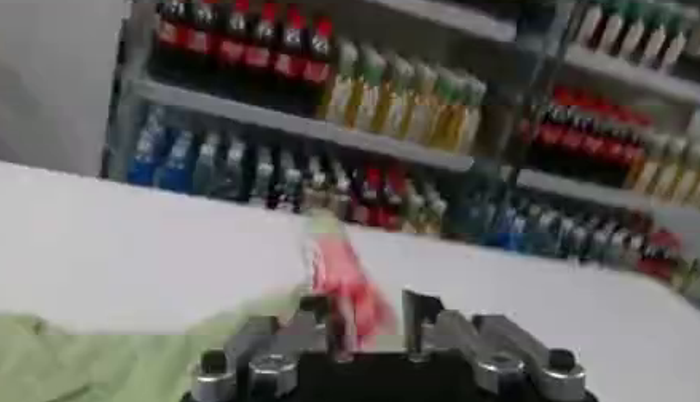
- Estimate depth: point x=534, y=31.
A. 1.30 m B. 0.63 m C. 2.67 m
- A. 1.30 m
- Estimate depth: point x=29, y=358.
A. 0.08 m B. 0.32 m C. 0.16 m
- B. 0.32 m
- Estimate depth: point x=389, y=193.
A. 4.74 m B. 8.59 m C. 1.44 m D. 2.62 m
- C. 1.44 m
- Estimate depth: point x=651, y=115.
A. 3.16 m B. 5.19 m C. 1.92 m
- C. 1.92 m
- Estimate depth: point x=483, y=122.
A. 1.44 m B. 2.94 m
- A. 1.44 m
